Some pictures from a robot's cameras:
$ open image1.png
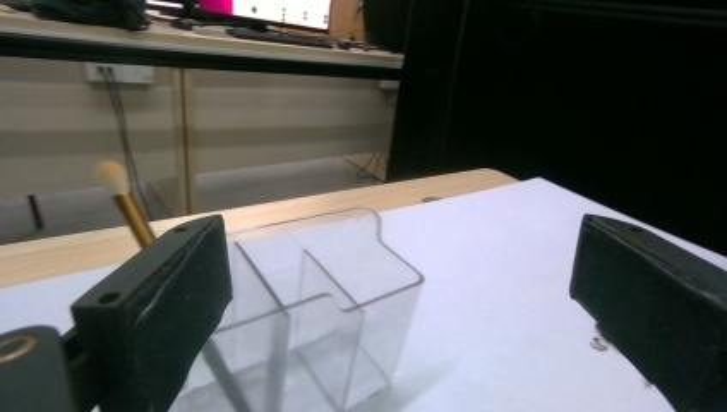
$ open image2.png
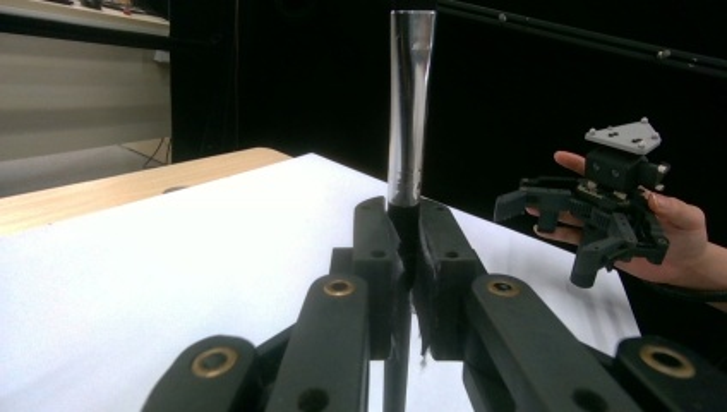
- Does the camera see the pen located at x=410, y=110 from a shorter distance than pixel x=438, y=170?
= yes
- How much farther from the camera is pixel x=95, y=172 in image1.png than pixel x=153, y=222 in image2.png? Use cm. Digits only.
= 81.7
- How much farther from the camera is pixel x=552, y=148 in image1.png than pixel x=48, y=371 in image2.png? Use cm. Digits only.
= 108.7
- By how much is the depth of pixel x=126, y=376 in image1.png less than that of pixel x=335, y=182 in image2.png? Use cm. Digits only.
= 49.6
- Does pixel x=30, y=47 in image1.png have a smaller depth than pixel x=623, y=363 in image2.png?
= no
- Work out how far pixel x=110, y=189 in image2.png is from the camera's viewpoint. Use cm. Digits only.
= 42.4
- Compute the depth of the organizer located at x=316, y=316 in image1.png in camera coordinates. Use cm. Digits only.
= 16.0
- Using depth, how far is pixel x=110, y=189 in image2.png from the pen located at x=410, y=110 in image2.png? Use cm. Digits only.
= 45.4
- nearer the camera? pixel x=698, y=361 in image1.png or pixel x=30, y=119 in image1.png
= pixel x=698, y=361 in image1.png
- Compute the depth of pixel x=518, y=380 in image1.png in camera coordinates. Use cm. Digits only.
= 26.3
